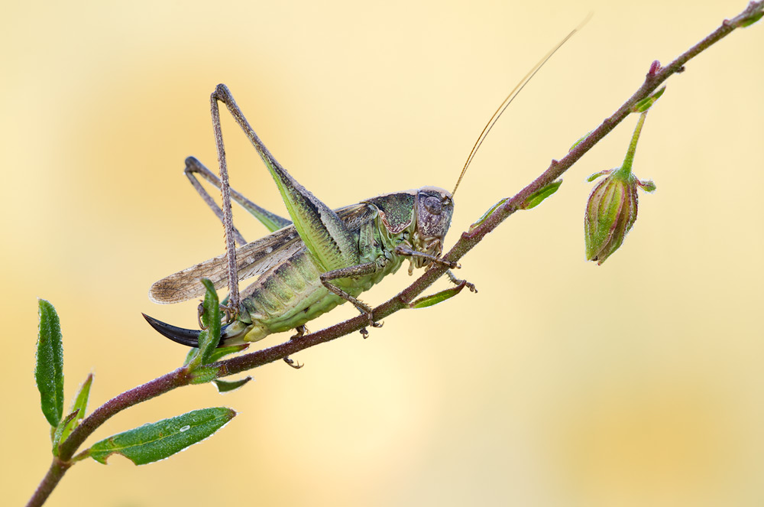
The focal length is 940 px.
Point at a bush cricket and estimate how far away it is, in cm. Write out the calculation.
Position in the image: (312, 245)
Edge pixels: (153, 300), (574, 31)
Size in pixels = √((574 − 153)² + (300 − 31)²) = 500 px
Actual size ≈ 5.4 cm
Distance from the camera = focal length × actual size / size in pixels = 940 × 5.4 / 500 = 10.2 cm
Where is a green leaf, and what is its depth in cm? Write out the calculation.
Position in the image: (162, 436)
Edge pixels: (92, 457), (235, 414)
Size in pixels = √((235 − 92)² + (457 − 414)²) = 149 px
Actual size ≈ 1.3 cm
Distance from the camera = focal length × actual size / size in pixels = 940 × 1.3 / 149 = 8.2 cm
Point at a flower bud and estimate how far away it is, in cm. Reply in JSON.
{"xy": [610, 215], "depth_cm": 8.4}
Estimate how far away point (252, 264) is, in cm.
10.4
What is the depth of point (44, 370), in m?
0.084
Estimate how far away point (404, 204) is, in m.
0.107
